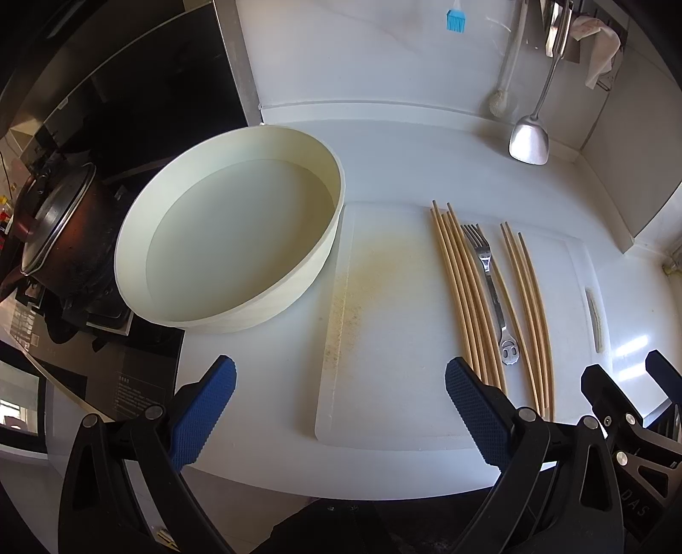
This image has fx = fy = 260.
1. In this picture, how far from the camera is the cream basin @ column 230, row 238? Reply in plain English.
Maybe 284 millimeters.
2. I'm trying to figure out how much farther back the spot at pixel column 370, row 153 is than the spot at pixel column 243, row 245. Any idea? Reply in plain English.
About 97 millimeters further away.
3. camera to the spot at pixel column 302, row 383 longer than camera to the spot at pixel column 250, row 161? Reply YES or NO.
NO
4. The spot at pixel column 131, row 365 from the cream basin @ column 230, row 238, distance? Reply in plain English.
216 millimeters or so.
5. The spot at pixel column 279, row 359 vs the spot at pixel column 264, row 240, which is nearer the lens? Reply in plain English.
Closer: the spot at pixel column 279, row 359
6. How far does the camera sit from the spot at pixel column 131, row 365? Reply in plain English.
I'd say 244 millimeters.
